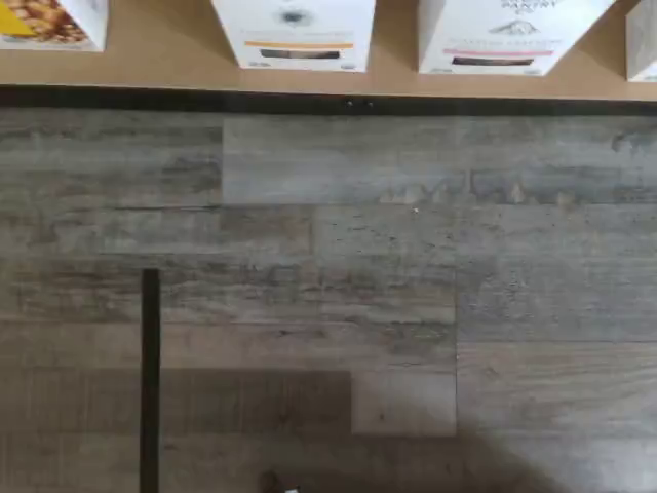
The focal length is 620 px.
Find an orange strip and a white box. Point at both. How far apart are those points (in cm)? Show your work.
Orange strip: pixel (249, 43), depth ≈ 52.8 cm
White box: pixel (298, 35), depth ≈ 50.9 cm
Difference in the image plane ≈ 4.2 cm
Depth difference = 52.8 − 50.9 = 1.9 cm
Distance = √(difference in the image plane² + depth difference²) = √(4.2² + 1.9²) = 4.6 cm
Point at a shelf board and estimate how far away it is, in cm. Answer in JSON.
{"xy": [167, 43], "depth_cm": 59.5}
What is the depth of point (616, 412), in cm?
63.5
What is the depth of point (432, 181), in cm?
65.5
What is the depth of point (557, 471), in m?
0.632
